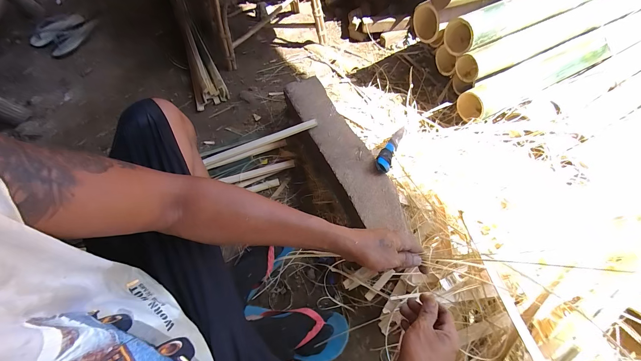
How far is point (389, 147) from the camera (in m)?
0.69
